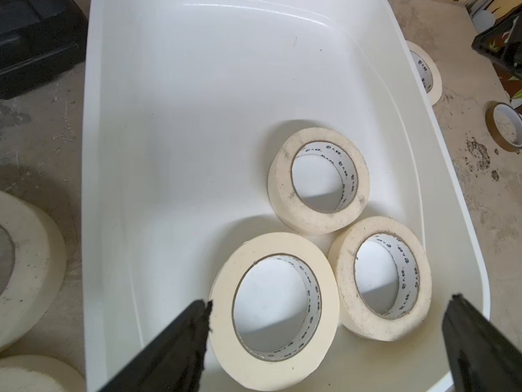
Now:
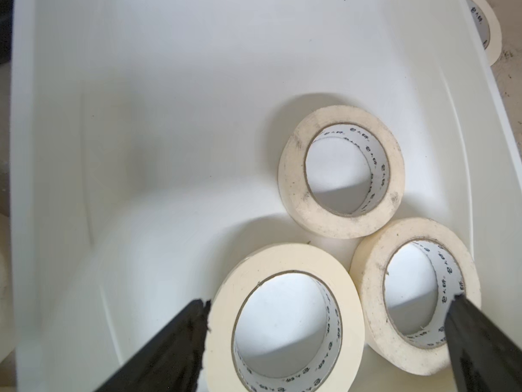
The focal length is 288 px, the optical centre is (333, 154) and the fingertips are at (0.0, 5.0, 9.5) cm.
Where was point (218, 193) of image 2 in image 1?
[218, 195]
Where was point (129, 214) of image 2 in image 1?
[148, 208]
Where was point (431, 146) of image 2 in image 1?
[390, 164]
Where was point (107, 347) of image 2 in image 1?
[133, 325]
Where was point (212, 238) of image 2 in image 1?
[213, 231]
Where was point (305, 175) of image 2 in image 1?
[291, 179]
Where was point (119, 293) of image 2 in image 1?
[139, 274]
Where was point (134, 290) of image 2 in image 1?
[149, 274]
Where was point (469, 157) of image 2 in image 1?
[418, 170]
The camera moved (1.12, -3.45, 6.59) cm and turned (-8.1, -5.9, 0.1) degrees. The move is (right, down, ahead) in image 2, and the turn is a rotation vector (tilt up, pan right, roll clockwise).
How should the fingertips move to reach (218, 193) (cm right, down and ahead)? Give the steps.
Match in image 1: (218, 195)
Lens distortion: small
Corrected for the turn = (218, 195) rotated by (8.1, 5.9, -0.1) degrees = (252, 153)
Parallax in y = 153 − 193 = -40 px
Pixels from centre = 153 − 154 = -1 px
Depth = (focal length × move down − pixels from centre × move ahead) ÷ parallax = (288 × (-3.45) − (-1) × 6.59) ÷ (-40) = (-993.6 − (-6.59)) ÷ (-40) = -987.01 ÷ (-40) = 24.7 cm
Right of the camera = (x − centre x) × depth ÷ focal length = (218 − 333) × 24.7 ÷ 288 = -9.9 cm
Down from the camera = (y − centre y) × depth ÷ focal length = (193 − 154) × 24.7 ÷ 288 = 3.3 cm
Offset = (right, down, depth) − fingertips = (-9.9, 3.3, 24.7) − (0.0, 5.0, 9.5) = (-9.9, -1.7, 15.2) cm
Would closing now pinch that exact spot? no
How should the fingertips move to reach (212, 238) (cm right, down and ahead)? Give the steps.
Match in image 1: (213, 231)
Lens distortion: small
Corrected for the turn = (213, 231) rotated by (8.1, 5.9, -0.1) degrees = (249, 187)
Parallax in y = 187 − 238 = -51 px
Pixels from centre = 187 − 154 = 33 px
Depth = (focal length × move down − pixels from centre × move ahead) ÷ parallax = (288 × (-3.45) − 33 × 6.59) ÷ (-51) = (-993.6 − 217.47) ÷ (-51) = -1211.07 ÷ (-51) = 23.7 cm
Right of the camera ≈ -9.9 cm
Down from the camera ≈ 6.5 cm
Offset = (right, down, depth) − fingertips = (-9.9, 6.5, 23.7) − (0.0, 5.0, 9.5) = (-9.9, 1.5, 14.2) cm
Would closing now pinch that exact spot? no
